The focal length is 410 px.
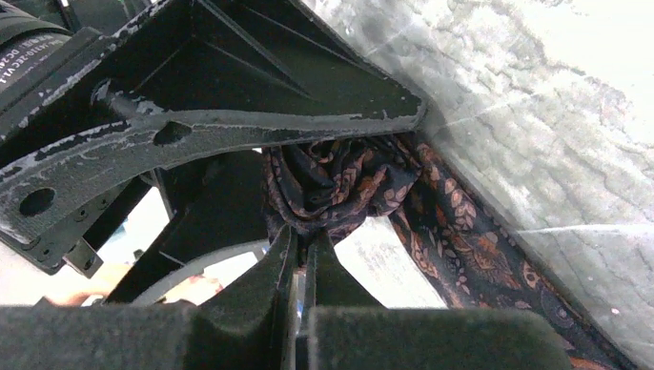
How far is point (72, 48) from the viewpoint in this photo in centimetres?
9.9

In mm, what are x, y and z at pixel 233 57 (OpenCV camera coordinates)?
(-29, -39, 126)

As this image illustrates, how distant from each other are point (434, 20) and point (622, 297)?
3.71 inches

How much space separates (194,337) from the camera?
3.4cm

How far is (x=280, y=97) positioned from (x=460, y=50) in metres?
0.056

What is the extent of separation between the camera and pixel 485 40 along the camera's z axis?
0.377ft

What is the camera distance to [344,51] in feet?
0.438

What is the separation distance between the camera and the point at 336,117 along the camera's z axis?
122 millimetres

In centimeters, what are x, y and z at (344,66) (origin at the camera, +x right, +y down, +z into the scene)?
(0.6, -3.8, 13.3)

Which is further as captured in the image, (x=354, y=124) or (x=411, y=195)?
(x=411, y=195)

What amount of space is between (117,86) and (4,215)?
39 millimetres

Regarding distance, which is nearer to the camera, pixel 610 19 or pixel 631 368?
pixel 610 19

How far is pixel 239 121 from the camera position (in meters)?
0.110

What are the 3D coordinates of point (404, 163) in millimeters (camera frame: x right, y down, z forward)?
(26, -7, 141)

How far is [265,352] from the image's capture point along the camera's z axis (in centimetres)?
4.9

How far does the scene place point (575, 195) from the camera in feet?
0.364

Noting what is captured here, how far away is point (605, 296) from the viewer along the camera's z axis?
11.5cm

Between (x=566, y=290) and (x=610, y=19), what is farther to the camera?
(x=566, y=290)

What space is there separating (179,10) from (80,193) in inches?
2.24

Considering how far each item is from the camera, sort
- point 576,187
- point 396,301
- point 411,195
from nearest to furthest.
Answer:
1. point 576,187
2. point 411,195
3. point 396,301

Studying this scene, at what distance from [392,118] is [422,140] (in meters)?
0.029

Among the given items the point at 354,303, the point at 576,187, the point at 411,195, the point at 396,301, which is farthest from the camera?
the point at 396,301

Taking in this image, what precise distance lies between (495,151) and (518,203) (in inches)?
0.70
